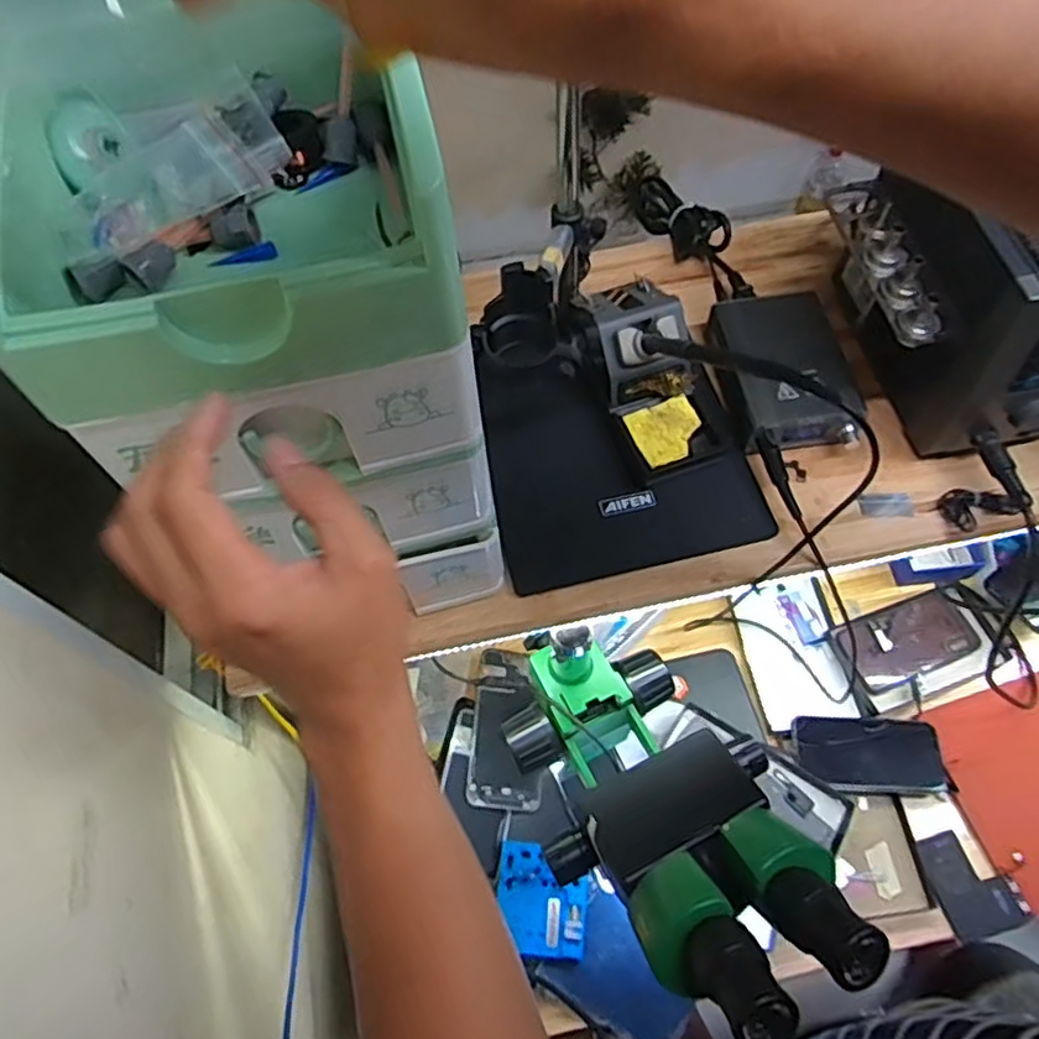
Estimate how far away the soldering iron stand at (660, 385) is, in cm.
58.8
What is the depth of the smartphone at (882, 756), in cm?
74.5
